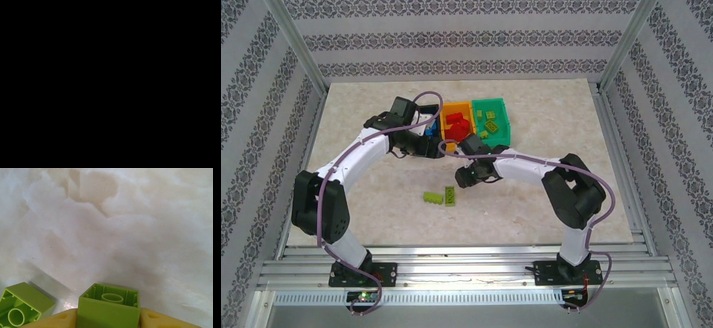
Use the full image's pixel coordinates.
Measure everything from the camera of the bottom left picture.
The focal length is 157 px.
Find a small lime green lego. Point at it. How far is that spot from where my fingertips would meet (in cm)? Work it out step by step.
Where the fingertips would meet: at (107, 316), depth ≈ 9.3 cm
Small lime green lego: at (108, 313), depth ≈ 8.0 cm
Ahead = object depth - fingertip depth = 8.0 - 9.3 = -1.3 cm
Right of the fingertips ≈ 0.0 cm
Down from the fingertips ≈ -0.7 cm
Straight-line distance = √(ahead² + right² + down²) = √((-1.3)² + 0.0² + (-0.7)²) = 1.5 cm
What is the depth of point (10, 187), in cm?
12.5
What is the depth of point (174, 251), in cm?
10.6
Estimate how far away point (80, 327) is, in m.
0.082
